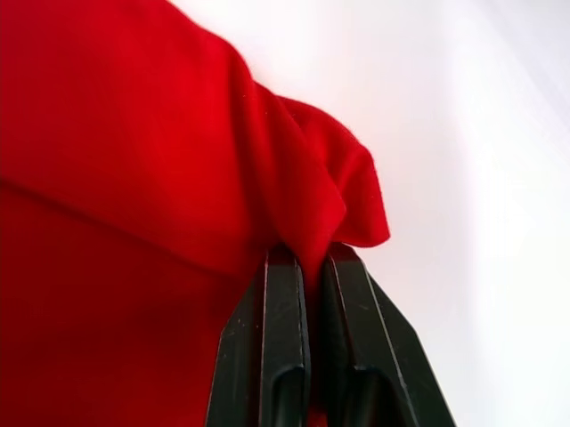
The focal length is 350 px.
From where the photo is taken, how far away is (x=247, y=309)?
2.57 inches

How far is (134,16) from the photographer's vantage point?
3.76 inches

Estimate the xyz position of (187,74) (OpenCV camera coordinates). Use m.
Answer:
(-0.028, -0.039, 0.100)

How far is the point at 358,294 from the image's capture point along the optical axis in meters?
0.066

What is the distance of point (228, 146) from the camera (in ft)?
0.329

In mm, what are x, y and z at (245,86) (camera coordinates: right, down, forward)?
(-12, -37, 103)

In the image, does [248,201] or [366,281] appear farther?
[248,201]

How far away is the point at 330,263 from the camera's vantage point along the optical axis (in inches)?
2.83

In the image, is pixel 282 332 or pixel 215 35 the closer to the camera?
pixel 282 332

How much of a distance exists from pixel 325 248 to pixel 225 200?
0.035m

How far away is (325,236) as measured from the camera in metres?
0.078

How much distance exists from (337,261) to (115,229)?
2.15 inches

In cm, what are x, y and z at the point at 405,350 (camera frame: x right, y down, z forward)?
(2.1, 2.4, 5.9)

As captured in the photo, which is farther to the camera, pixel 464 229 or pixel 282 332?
pixel 464 229

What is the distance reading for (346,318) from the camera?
62mm

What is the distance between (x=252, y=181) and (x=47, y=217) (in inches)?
2.02

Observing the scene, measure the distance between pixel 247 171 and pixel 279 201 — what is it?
0.015 m

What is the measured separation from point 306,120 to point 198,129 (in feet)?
0.109

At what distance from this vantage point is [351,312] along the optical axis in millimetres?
63

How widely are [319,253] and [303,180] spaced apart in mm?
23

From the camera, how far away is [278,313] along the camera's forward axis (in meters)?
0.063

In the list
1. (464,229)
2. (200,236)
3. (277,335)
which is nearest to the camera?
(277,335)

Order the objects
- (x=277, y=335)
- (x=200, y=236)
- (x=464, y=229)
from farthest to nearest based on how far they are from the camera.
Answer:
(x=464, y=229)
(x=200, y=236)
(x=277, y=335)
